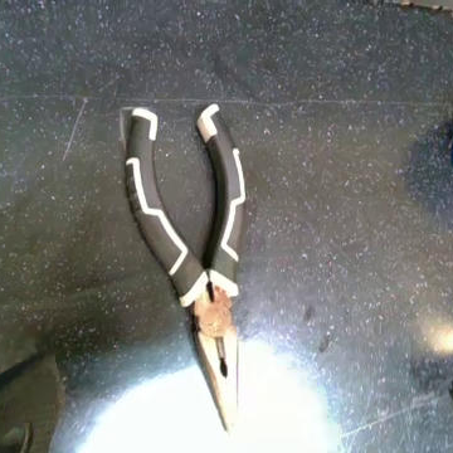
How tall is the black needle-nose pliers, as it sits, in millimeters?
Its top is 16mm up.
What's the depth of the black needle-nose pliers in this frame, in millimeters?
That's 196mm.
